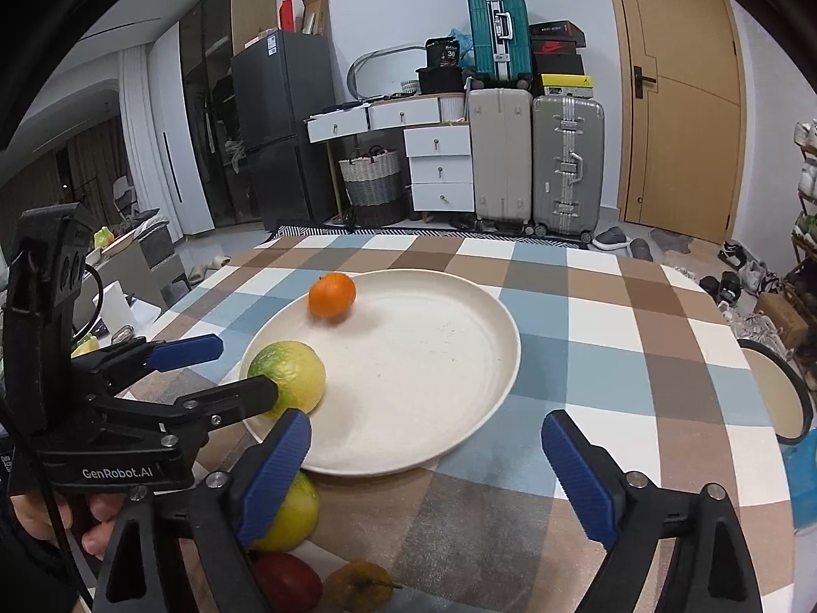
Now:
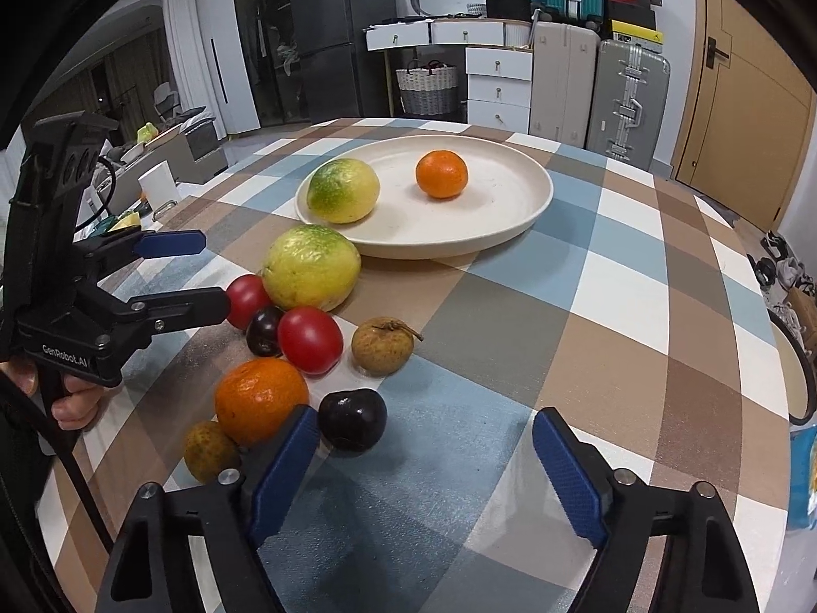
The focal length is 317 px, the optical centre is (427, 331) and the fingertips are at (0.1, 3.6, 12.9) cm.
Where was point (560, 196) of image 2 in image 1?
[526, 324]
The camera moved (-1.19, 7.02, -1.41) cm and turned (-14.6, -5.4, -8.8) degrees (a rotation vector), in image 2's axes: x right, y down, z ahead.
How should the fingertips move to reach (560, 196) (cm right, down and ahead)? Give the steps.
In image 1: (526, 324)
Lens distortion: too large to triangulate
Depth ≈ 24.4 cm
Right of the camera ≈ 11.8 cm
Down from the camera ≈ -12.0 cm
From the fingertips = (right, down, depth) - fingertips = (11.8, -12.0, 24.4) - (0.1, 3.6, 12.9) = (11.7, -15.6, 11.5) cm
Is that point where the fingertips would close? no
